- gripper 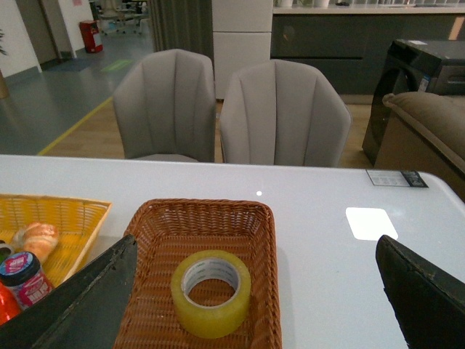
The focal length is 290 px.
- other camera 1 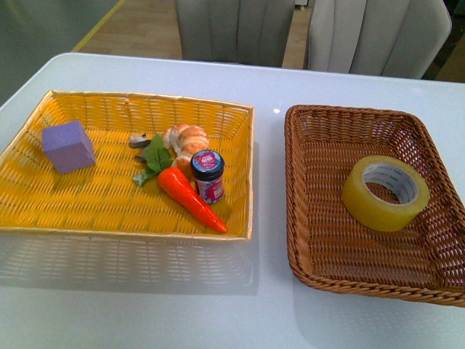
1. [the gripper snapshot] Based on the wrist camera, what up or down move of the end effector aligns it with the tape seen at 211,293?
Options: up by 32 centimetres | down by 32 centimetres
down by 32 centimetres
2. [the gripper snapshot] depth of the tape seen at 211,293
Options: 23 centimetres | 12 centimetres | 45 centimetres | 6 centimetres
45 centimetres
